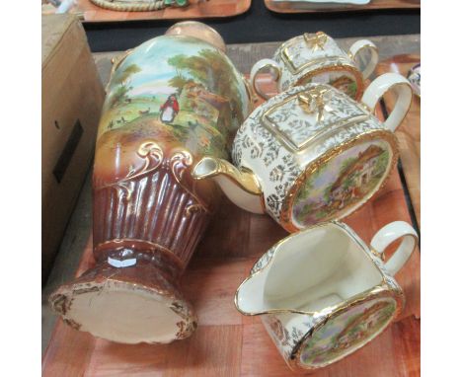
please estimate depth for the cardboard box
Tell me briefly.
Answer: In camera coordinates, the cardboard box has a depth of 83.6 cm.
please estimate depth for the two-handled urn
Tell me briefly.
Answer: In camera coordinates, the two-handled urn has a depth of 69.5 cm.
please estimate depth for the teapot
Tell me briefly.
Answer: In camera coordinates, the teapot has a depth of 68.7 cm.
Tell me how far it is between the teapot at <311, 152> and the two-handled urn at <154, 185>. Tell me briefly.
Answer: The 3D distance between the teapot at <311, 152> and the two-handled urn at <154, 185> comes to 14.5 cm.
